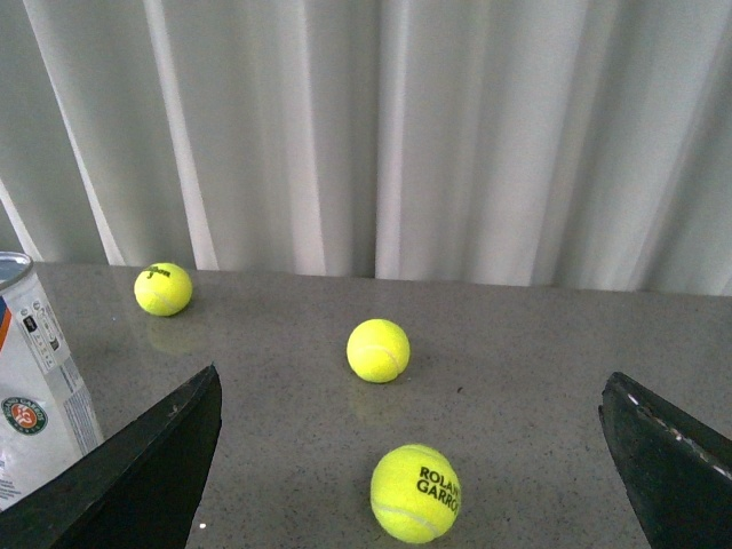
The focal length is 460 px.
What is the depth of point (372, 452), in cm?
41.7
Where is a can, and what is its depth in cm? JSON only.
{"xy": [36, 379], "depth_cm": 27.0}
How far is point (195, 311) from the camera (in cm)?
61.1
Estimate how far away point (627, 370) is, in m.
0.517
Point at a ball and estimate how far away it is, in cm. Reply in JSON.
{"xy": [415, 494], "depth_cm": 31.9}
